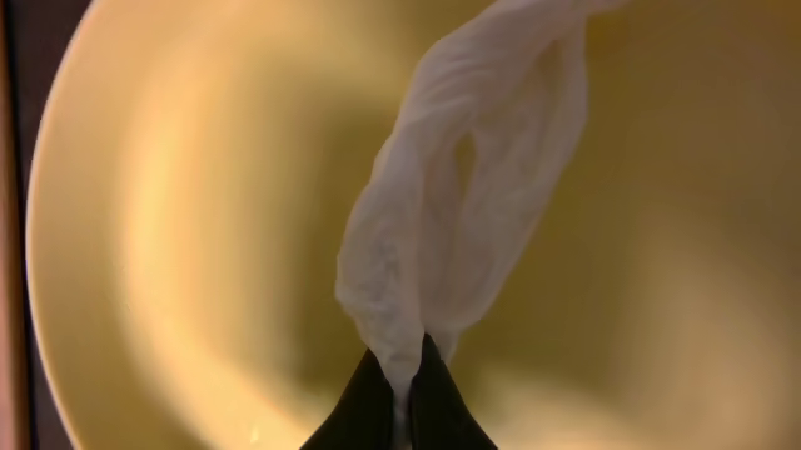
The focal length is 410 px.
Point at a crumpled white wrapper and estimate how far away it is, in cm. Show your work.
Position in the image: (452, 225)
Edges: (383, 147), (540, 218)
Size in pixels = √((540 − 383)² + (218 − 147)²) = 172 px
True size ≈ 4.0 cm
Depth = focal length × true size / size in pixels = 410 × 4.0 / 172 = 9.5 cm
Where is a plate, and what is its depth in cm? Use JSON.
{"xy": [188, 225], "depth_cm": 10.5}
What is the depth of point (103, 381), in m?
0.099
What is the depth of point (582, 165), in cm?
9.3
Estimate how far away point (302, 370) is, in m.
0.105
